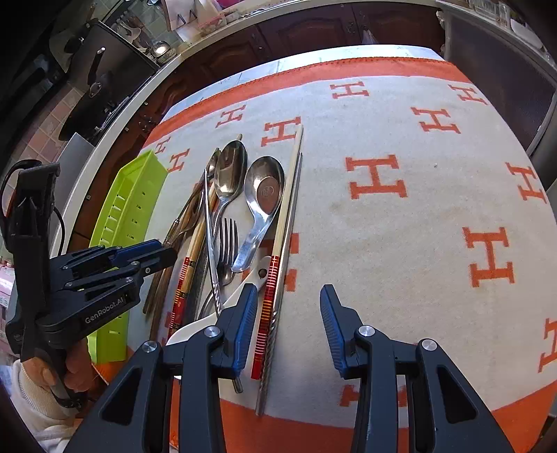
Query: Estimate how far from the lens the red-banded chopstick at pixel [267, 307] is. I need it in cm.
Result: 14.4 cm.
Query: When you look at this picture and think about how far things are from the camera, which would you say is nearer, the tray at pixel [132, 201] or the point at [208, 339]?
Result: The point at [208, 339].
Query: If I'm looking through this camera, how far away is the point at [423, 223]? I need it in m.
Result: 0.134 m.
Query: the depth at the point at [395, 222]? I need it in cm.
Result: 14.3 cm.
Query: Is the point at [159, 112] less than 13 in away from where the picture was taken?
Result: No.
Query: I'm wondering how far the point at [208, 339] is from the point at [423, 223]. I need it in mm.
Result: 153 mm.
